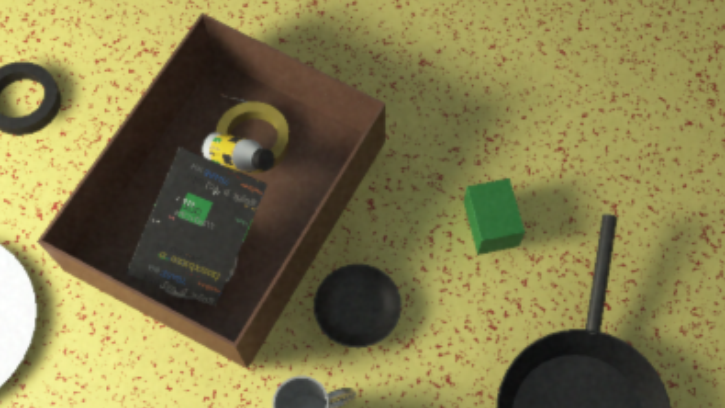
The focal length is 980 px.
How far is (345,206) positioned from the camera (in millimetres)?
1459

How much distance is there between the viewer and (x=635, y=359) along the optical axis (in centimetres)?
132.5

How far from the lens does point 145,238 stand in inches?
52.31

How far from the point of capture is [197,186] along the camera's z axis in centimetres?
133.4

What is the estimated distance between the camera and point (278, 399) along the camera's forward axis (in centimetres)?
126.5

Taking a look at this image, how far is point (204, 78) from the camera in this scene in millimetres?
1544

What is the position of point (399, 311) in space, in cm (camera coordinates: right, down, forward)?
(5.2, 15.0, 136.8)

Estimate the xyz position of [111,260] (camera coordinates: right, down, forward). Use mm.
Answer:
(-356, 81, 1431)

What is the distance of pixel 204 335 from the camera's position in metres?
1.297

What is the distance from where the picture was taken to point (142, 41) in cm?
157.4

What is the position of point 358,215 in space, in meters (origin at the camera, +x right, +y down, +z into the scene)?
(-0.004, 0.018, 1.454)

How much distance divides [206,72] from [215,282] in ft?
1.194

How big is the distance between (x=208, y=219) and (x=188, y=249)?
4.8 centimetres

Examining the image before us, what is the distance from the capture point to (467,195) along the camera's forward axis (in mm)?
1417
